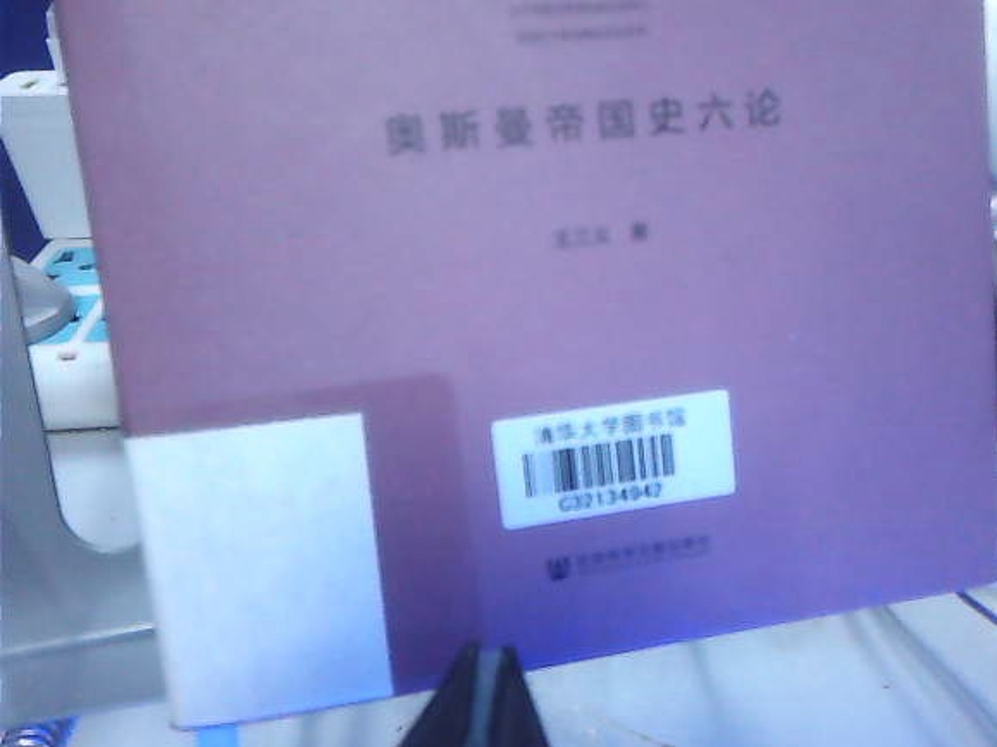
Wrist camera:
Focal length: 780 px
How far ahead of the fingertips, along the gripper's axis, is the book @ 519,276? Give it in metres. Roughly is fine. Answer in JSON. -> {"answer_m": 0.05}
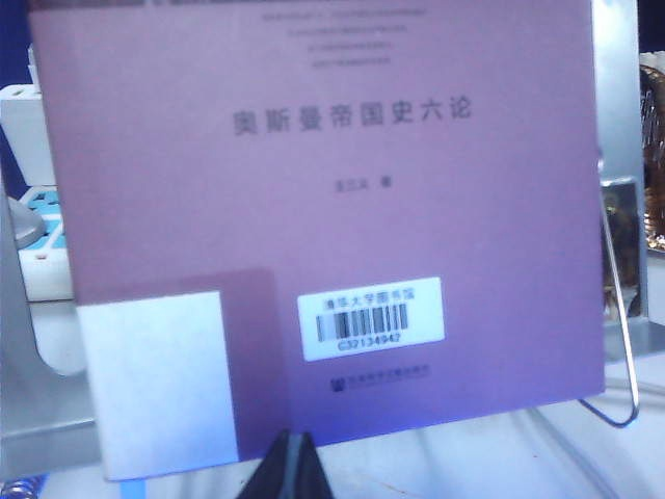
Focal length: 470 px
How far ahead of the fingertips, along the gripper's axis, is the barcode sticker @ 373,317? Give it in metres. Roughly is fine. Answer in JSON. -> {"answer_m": 0.04}
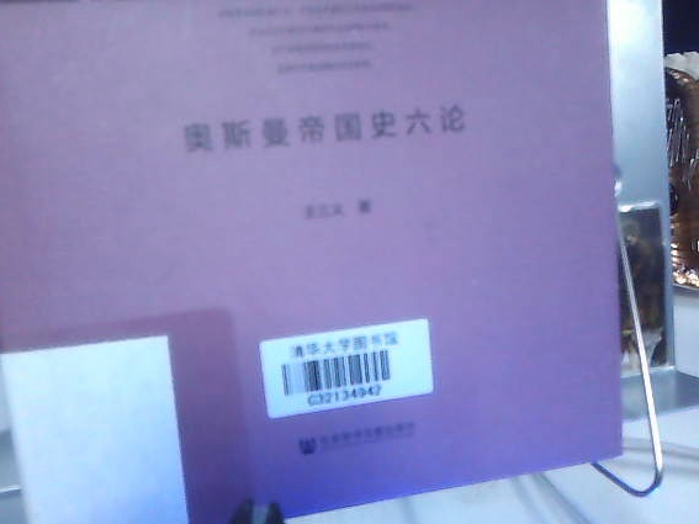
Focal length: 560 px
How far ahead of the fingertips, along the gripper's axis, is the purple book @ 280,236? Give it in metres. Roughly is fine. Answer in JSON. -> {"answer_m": 0.05}
